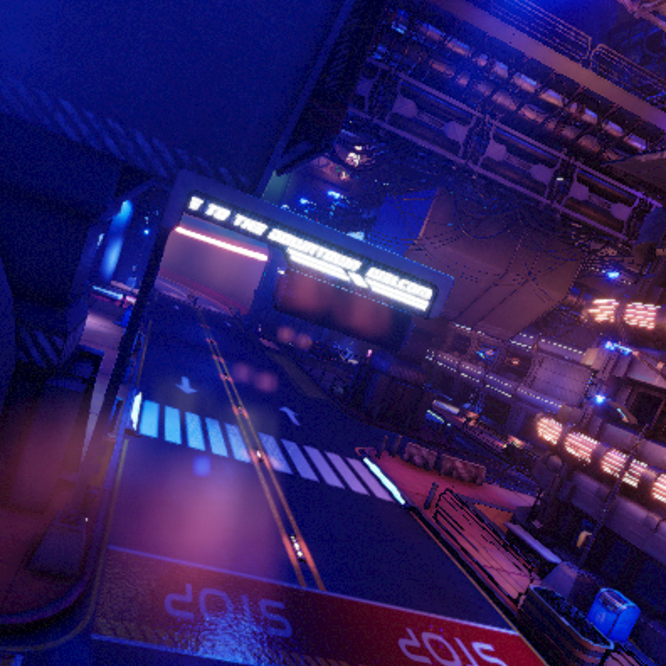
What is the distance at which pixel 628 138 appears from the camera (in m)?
27.1

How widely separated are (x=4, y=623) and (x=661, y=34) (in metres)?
76.6

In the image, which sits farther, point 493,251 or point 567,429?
point 493,251

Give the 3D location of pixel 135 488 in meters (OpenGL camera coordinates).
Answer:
(-5.14, -4.04, -13.29)

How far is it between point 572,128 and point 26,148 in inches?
1015

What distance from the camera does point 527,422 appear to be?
4926 cm

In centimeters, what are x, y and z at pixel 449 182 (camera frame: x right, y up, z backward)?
(1299, 1709, -6423)

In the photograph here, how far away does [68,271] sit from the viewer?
415 inches

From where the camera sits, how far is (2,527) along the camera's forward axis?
937 centimetres

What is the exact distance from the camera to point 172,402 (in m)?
21.7

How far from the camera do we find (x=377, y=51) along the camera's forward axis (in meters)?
24.6

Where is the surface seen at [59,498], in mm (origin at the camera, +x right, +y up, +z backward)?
(-6004, -3638, -11073)

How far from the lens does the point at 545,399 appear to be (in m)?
47.3

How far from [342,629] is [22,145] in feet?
37.4

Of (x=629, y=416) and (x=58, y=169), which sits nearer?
(x=58, y=169)

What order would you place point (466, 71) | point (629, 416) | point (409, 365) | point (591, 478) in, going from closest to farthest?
1. point (629, 416)
2. point (591, 478)
3. point (466, 71)
4. point (409, 365)

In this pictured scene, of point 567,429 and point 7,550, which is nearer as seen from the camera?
point 7,550

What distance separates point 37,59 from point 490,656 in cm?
1497

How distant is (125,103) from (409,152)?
20195 mm

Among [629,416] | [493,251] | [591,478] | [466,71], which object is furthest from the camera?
[493,251]

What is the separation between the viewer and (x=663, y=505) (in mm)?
16297

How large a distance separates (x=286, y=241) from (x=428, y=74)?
64.4 feet

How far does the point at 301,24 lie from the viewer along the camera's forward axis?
820 cm
